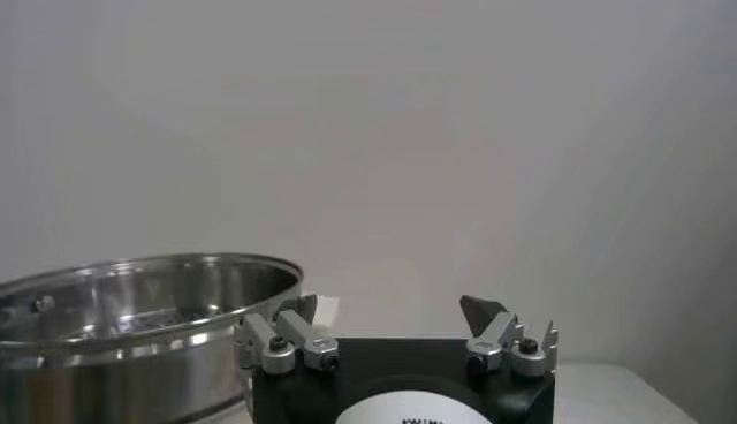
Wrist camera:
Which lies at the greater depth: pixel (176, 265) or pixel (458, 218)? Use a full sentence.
Between pixel (176, 265) and pixel (458, 218), the object deeper in the scene is pixel (458, 218).
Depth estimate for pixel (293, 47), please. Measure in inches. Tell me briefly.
Judging by eye, pixel (293, 47) is 21.8 inches from the camera.
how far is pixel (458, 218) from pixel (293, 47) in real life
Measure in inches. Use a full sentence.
A straight line from pixel (293, 47) to pixel (458, 218) would be 14.5 inches long.
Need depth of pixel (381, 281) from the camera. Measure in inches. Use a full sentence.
From the viewpoint of this photo, pixel (381, 281) is 25.2 inches away.
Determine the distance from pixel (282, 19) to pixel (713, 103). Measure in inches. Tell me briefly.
Going straight from pixel (282, 19) to pixel (713, 103) covers 26.2 inches.
